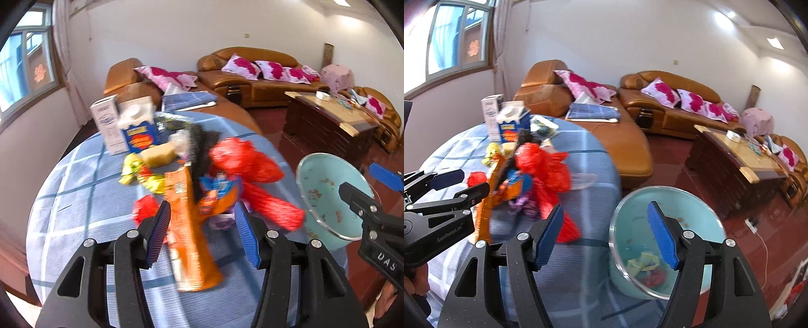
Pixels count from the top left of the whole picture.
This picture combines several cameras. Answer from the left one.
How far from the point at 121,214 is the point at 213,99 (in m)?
0.99

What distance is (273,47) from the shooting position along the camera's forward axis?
6.863ft

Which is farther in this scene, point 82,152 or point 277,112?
point 277,112

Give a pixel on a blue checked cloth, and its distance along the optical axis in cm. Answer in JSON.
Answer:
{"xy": [75, 191], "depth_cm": 24.0}

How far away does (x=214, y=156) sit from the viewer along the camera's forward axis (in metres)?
0.17

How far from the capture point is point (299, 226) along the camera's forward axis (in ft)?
0.45

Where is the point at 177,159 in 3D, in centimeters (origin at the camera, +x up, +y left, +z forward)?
(1.1, 4.7, 29.0)

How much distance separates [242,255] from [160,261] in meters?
0.10

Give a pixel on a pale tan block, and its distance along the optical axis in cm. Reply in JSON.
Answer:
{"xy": [156, 153], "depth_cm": 26.4}

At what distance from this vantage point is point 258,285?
118 millimetres

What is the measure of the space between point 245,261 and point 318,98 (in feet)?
5.54

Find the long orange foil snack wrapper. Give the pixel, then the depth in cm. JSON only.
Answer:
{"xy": [188, 227], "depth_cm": 14.1}

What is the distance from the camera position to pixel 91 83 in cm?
169.7

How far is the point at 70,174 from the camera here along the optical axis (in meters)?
0.28

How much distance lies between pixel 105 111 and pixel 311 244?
0.35 m

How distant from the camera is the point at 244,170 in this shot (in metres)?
0.16

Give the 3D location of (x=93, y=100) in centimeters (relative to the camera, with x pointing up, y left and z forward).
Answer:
(104.5, 172.8, 186.3)

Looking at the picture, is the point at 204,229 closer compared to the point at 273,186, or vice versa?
the point at 204,229

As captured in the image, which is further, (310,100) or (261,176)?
(310,100)

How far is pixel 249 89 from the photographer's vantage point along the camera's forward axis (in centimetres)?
162.9
